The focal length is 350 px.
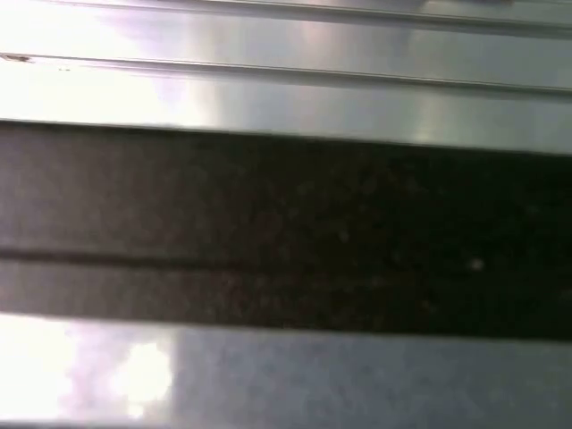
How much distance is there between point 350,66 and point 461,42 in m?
0.069

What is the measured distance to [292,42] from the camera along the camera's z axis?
20.7cm

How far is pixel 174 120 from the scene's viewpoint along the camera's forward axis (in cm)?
20.9

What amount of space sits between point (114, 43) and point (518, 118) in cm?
24.6

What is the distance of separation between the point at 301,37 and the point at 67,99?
0.473 ft

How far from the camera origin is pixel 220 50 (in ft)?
0.681

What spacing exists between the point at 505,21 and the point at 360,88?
9.6 cm

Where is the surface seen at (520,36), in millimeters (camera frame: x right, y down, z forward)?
(142, -111, 211)

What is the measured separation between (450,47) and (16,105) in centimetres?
26.0

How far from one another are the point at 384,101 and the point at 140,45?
14.8cm

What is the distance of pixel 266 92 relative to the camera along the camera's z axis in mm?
211

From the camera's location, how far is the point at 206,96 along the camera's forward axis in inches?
8.25

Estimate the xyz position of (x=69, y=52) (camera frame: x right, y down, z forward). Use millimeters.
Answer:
(-129, -99, 208)

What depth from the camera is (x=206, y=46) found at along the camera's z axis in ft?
0.680

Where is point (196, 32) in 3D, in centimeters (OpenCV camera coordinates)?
(-5.3, -11.0, 20.7)

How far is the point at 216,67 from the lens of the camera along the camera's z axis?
8.22 inches

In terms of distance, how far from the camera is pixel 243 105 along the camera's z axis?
0.689 feet

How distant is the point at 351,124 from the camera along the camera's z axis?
20.9cm
